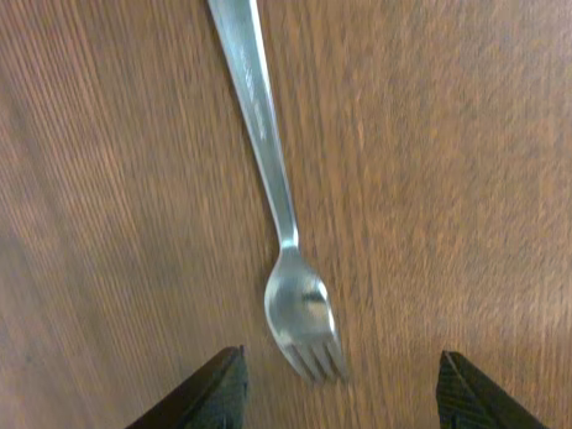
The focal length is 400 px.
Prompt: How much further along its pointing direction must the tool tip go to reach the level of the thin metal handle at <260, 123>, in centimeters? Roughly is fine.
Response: 7 cm

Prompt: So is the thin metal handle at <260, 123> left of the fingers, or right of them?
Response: left

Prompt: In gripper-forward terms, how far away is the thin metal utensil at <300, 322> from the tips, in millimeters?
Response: 64 mm

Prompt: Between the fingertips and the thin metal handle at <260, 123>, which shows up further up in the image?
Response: the thin metal handle at <260, 123>

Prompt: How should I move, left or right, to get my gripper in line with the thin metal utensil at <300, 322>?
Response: left

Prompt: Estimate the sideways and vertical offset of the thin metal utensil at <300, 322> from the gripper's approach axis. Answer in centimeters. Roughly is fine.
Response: left: 2 cm, down: 4 cm

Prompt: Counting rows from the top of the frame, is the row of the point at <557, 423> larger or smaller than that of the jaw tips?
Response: larger

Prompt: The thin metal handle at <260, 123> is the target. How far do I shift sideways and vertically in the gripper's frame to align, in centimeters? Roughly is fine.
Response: left: 3 cm, up: 4 cm

